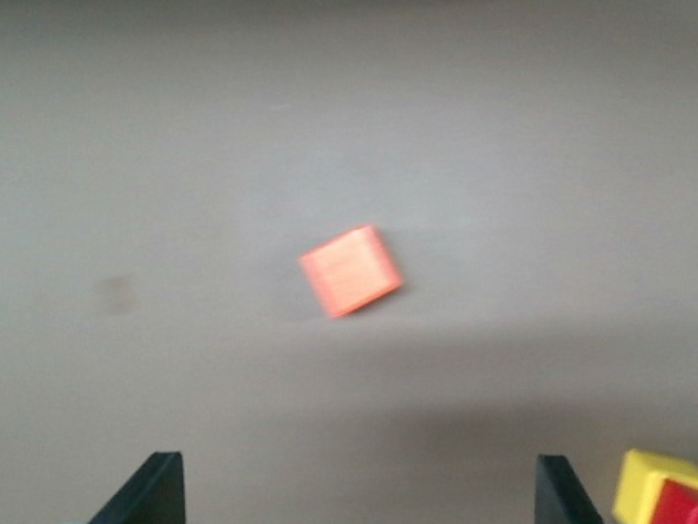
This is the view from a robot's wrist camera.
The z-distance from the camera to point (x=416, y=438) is 460 mm.
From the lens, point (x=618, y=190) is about 441 mm away.
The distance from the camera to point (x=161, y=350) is 485 mm.
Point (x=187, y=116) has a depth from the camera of 482 mm.
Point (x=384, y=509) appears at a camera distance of 463 mm.
